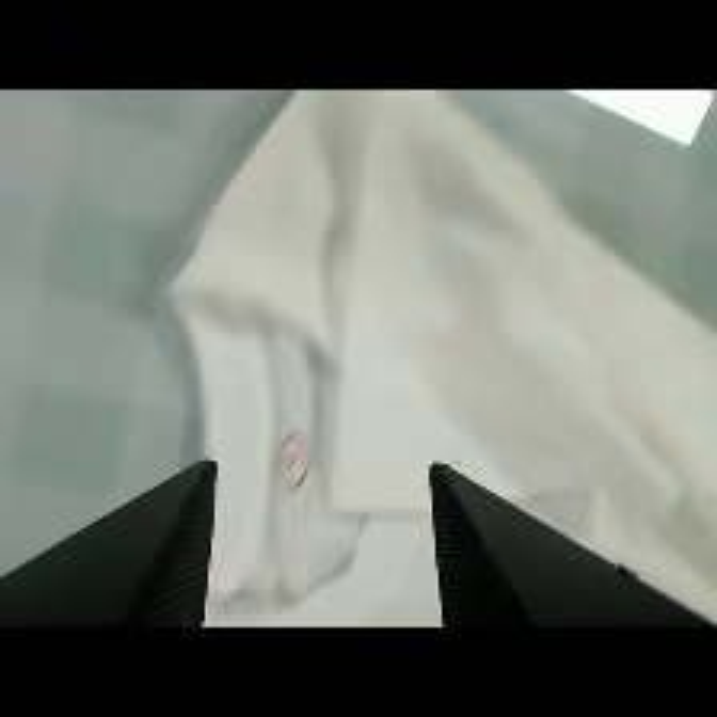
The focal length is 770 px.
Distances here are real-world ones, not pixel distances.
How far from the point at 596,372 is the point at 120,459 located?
23.9 centimetres

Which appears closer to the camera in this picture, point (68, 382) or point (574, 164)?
point (68, 382)

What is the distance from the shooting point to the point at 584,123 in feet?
1.255

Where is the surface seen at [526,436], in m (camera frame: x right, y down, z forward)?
(0.094, 0.032, 0.375)

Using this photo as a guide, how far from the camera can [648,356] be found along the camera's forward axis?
0.406 metres

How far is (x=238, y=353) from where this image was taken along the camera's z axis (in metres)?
0.309

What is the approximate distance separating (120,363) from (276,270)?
0.073m

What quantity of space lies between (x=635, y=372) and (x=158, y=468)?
0.252m

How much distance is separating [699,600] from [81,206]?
1.263 ft

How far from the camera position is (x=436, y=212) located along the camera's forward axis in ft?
1.141

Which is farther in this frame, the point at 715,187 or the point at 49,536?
the point at 715,187

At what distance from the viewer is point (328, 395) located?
0.329m

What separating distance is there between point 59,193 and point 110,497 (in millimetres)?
114

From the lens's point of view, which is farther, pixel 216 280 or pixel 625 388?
pixel 625 388

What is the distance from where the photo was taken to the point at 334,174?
0.324 m

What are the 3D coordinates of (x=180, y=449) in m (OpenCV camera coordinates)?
(-0.060, 0.031, 0.302)

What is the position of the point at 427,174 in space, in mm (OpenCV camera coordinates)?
(42, -89, 346)

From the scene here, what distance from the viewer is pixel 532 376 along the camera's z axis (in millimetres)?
375

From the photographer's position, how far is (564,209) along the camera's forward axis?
37.8 centimetres

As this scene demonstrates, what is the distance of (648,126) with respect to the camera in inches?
15.65

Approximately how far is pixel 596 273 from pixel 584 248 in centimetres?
1.5
